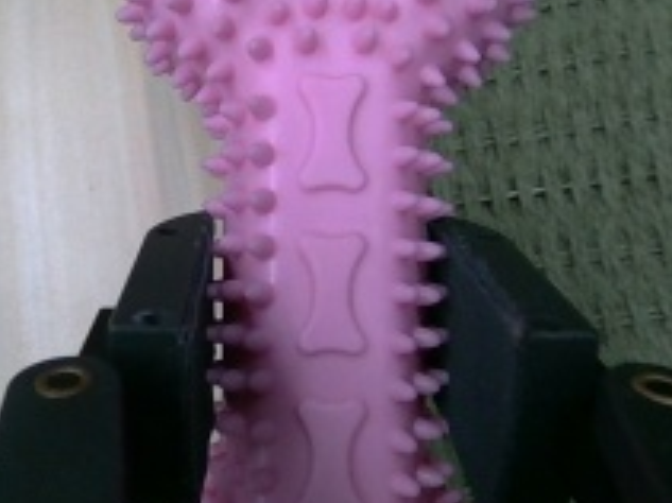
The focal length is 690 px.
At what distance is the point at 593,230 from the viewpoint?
0.267m

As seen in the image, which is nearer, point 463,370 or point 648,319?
point 463,370

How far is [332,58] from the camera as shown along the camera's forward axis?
0.259 ft

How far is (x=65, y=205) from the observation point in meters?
0.266

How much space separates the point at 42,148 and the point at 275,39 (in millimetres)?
222

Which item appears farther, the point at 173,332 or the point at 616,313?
the point at 616,313

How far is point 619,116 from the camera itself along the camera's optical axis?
274 millimetres

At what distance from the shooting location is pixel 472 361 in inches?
3.08

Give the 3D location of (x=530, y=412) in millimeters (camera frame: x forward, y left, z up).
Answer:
(71, -19, -16)

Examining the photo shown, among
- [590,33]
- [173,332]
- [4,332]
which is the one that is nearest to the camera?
[173,332]

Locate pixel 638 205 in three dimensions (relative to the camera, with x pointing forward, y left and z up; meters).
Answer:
(0.269, -0.110, 0.017)

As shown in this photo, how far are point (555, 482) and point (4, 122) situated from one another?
0.865 ft

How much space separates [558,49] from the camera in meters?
0.277

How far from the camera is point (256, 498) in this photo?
0.074 meters

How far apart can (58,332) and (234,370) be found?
0.206 meters

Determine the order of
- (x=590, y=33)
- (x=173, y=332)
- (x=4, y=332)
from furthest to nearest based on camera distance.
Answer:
(x=590, y=33) > (x=4, y=332) > (x=173, y=332)

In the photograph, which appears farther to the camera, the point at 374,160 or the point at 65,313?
the point at 65,313

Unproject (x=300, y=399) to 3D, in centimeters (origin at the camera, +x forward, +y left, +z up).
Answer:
(7.5, 0.4, -1.6)

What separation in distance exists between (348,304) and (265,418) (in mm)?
15

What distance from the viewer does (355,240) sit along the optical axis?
0.252 feet

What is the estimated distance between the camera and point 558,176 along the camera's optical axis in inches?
10.65
